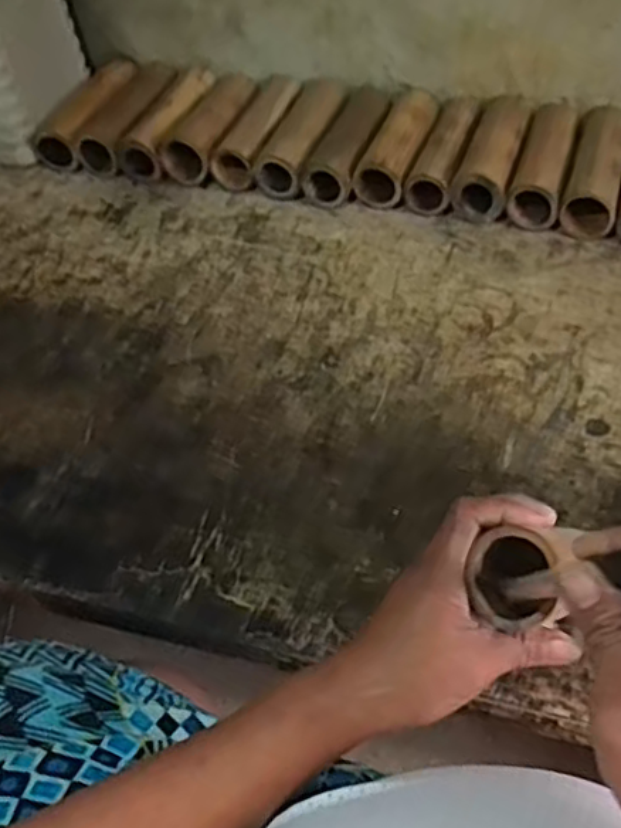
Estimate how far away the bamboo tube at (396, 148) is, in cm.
93.2
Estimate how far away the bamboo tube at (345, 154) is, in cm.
93.8
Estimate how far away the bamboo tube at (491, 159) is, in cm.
90.8
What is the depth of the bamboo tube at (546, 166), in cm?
90.0
